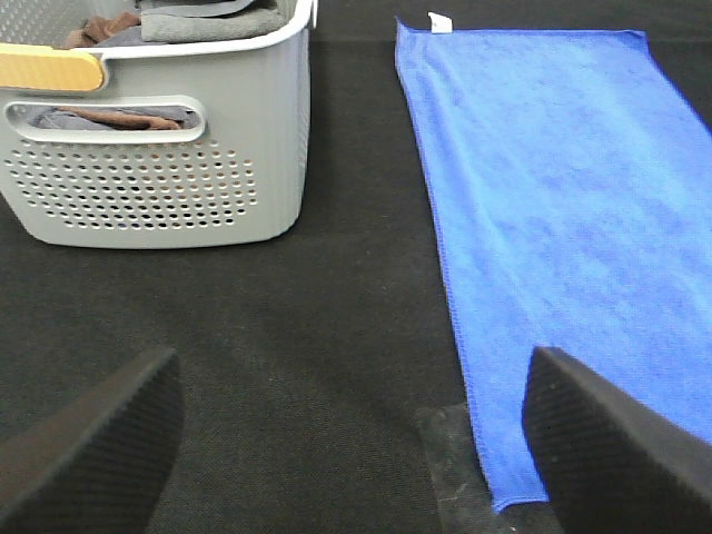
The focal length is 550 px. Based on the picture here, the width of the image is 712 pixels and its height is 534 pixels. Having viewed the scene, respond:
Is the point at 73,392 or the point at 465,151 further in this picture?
the point at 465,151

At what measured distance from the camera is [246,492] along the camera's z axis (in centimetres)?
33.8

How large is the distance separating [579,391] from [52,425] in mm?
86

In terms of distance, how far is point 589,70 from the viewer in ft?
2.235

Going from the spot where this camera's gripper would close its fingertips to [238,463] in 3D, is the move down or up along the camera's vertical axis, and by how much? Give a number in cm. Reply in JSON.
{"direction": "down", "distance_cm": 10.8}

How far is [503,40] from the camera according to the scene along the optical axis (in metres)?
0.722

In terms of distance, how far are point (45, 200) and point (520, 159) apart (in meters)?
0.429

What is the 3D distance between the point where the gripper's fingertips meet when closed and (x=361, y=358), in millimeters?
287

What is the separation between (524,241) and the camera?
485 millimetres

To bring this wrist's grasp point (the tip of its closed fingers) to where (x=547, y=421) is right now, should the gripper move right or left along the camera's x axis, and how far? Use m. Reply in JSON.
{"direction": "right", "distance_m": 0.038}

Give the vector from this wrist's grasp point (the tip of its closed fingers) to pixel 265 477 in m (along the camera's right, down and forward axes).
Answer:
(-0.055, 0.115, 0.224)

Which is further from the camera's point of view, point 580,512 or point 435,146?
point 435,146

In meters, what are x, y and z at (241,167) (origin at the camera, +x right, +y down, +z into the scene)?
(-0.081, -0.054, 0.396)

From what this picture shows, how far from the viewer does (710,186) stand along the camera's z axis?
544 mm

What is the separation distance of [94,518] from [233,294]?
0.359m

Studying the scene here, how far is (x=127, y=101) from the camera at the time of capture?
335 mm

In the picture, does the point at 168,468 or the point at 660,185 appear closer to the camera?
the point at 168,468

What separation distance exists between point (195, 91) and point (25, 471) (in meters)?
0.299

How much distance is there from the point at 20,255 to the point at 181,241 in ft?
0.436

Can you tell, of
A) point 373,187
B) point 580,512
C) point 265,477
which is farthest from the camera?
point 373,187

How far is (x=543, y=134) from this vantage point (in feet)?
1.941

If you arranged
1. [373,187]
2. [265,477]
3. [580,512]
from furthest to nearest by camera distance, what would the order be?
[373,187] → [265,477] → [580,512]

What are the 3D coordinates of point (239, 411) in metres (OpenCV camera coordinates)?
(-0.077, 0.114, 0.373)

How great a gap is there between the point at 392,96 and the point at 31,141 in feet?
1.253

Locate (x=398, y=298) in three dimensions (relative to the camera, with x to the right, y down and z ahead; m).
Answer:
(0.036, 0.045, 0.440)

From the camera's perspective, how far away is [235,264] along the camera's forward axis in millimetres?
457

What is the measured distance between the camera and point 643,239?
1.614ft
